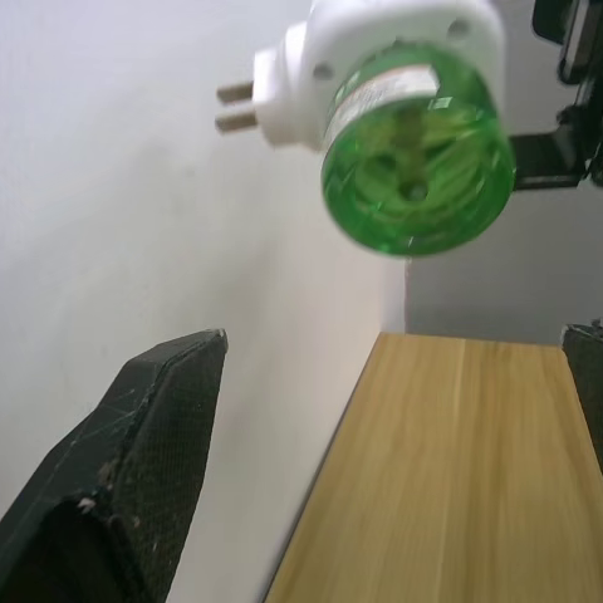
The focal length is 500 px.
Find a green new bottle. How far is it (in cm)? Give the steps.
Pixel: (418, 170)
Edges: (373, 57), (447, 249)
Size in the image = √((447 - 373)² + (249 - 57)²) = 206 px
True size ≈ 5.0 cm
Distance = focal length · true size / size in the image = 500 · 5.0 / 206 = 12.1 cm
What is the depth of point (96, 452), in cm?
6.2
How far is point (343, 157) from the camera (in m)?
0.112
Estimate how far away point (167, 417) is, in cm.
7.2
